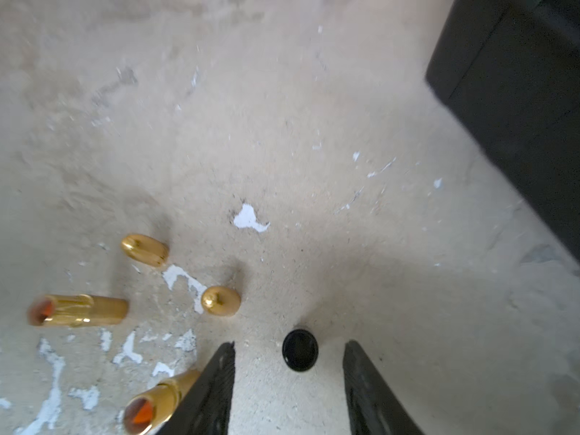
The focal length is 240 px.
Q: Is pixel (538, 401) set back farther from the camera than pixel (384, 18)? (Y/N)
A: N.
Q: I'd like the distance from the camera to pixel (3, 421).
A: 17cm.
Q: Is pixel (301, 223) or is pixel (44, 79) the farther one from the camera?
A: Pixel (44, 79).
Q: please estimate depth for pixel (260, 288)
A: 19cm.
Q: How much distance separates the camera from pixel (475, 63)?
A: 19cm.
